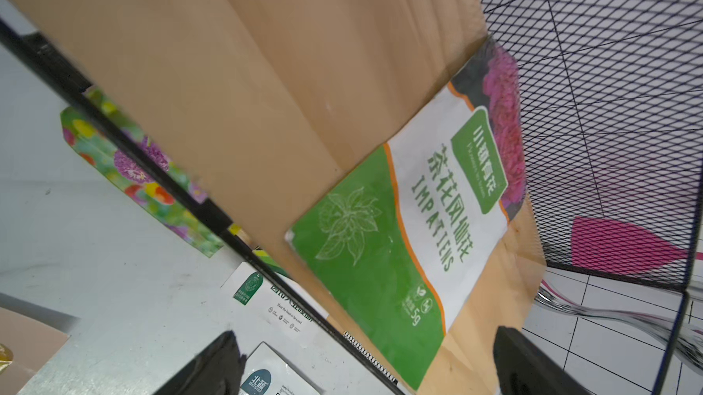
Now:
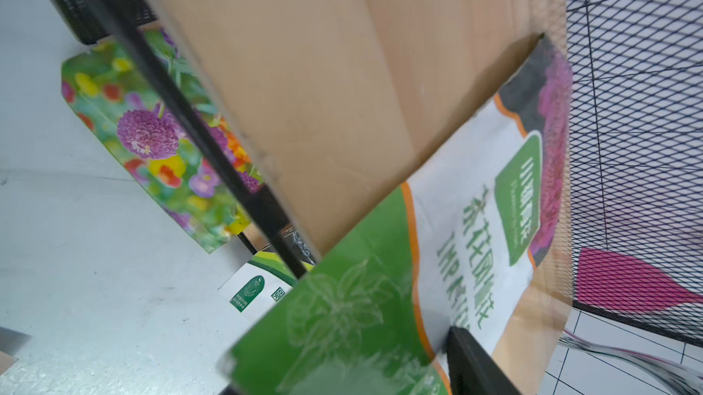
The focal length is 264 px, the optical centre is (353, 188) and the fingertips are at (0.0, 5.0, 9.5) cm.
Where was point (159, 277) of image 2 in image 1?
[176, 268]
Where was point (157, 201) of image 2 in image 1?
[157, 218]
